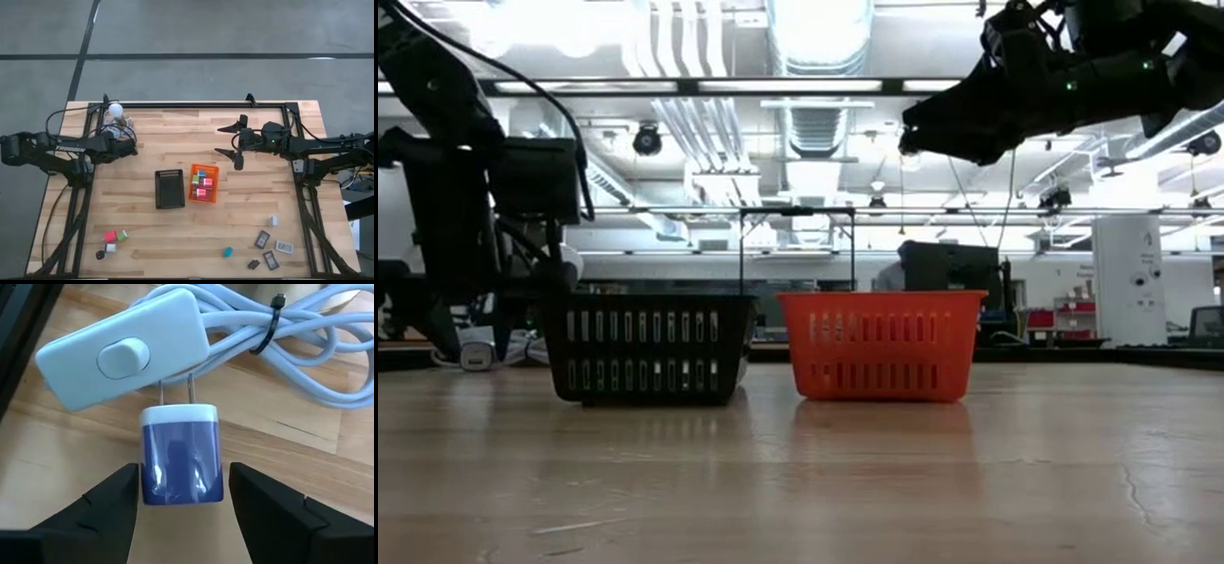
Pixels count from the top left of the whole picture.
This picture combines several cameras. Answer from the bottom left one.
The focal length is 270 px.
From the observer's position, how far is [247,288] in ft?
0.428

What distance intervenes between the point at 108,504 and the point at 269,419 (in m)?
0.088

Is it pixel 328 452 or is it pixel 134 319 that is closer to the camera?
pixel 134 319

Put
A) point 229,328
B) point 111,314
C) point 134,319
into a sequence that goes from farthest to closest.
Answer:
point 111,314 → point 229,328 → point 134,319

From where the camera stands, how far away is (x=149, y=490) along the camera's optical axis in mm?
92

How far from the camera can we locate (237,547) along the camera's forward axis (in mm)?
116

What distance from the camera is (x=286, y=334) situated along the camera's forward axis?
11.1 cm

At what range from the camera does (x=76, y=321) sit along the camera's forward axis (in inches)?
5.11

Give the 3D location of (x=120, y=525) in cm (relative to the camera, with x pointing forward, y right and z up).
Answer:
(7.5, -1.9, -2.8)

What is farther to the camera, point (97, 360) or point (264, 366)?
point (264, 366)

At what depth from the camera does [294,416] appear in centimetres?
13.1

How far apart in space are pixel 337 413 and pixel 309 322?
48 mm

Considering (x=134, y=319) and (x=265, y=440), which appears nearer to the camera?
(x=134, y=319)

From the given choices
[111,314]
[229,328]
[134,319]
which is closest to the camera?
[134,319]

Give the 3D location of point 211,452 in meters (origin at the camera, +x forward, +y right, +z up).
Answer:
(0.095, 0.008, -0.010)

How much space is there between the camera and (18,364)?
115 millimetres

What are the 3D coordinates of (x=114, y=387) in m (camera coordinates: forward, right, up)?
(0.096, -0.026, 0.013)

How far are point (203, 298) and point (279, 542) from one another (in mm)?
92

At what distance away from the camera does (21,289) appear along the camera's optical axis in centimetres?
10.9

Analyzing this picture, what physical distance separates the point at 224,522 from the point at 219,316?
3.31 inches

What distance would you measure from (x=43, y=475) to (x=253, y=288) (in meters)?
0.129

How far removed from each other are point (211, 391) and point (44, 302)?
90 mm

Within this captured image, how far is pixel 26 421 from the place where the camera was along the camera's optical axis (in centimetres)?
11.7
